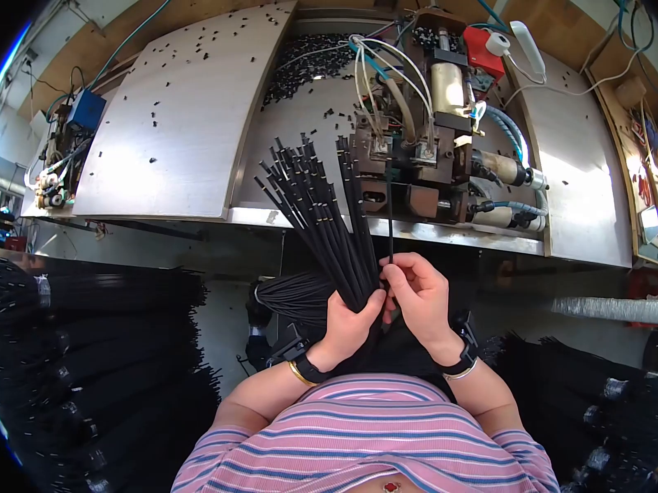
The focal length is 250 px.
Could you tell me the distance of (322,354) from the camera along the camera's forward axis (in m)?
0.32

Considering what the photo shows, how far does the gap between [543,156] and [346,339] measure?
0.46m

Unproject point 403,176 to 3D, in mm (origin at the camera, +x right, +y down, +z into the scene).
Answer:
(108, -103, 348)

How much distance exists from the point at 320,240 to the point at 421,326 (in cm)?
15.7

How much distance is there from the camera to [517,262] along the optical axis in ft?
2.67

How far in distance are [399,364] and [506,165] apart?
391 millimetres

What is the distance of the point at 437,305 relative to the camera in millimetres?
267

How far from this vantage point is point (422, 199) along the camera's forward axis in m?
0.27

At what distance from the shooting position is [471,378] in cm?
27.9

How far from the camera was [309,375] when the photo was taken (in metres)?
0.33

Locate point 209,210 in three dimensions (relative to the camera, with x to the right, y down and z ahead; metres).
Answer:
(-0.175, -0.052, 0.337)

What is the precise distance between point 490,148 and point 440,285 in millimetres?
374

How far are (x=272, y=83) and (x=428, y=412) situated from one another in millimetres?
654

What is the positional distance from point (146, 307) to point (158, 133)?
419 millimetres

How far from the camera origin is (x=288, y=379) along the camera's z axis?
0.35 metres

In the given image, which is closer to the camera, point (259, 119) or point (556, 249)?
point (556, 249)

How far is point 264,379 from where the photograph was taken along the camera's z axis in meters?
0.34

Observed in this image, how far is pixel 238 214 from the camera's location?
1.188 feet

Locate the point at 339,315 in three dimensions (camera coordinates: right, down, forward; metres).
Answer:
(0.013, 0.087, 0.310)
